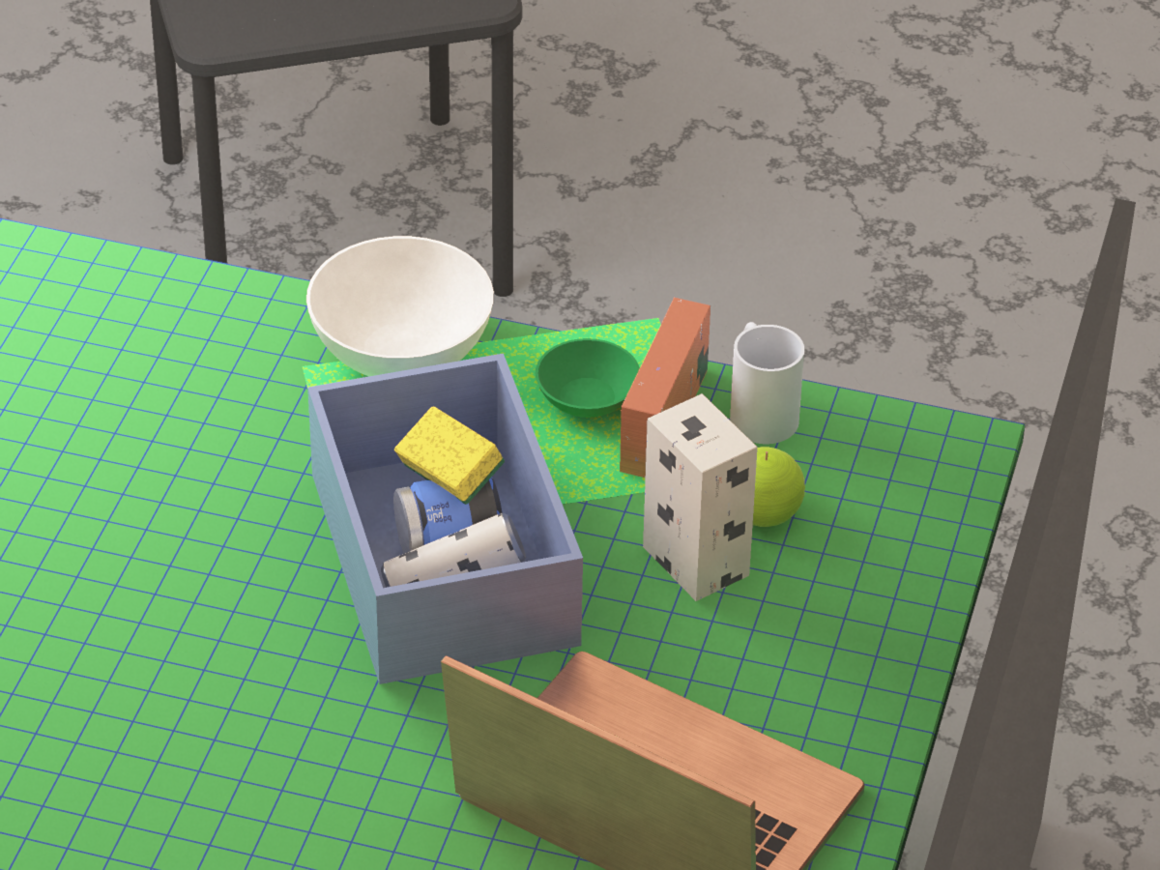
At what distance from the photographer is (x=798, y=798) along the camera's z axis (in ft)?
10.870

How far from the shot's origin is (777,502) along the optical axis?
3545 mm

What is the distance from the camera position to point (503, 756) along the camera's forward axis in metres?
3.226

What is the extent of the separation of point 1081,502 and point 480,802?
0.724 meters

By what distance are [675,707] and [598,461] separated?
357 millimetres

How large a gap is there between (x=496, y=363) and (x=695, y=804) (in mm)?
655

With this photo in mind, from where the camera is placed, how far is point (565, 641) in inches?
136.15

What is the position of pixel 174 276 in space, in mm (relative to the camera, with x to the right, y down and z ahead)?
(-436, -170, 3863)

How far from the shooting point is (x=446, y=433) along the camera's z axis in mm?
3517

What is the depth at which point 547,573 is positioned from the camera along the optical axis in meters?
3.388

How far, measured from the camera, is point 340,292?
3789 mm

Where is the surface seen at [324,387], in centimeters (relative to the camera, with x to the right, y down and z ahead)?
(-25.3, -4.7, 355.8)

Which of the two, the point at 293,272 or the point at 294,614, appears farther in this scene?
the point at 293,272

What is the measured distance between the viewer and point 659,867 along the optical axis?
320.5 centimetres

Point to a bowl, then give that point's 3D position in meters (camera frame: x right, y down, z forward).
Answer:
[586, 376], at (0.007, -0.061, 3.747)

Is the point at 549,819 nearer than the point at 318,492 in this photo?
Yes

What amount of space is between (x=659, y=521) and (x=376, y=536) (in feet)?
0.940

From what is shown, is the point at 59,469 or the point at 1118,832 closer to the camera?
the point at 59,469
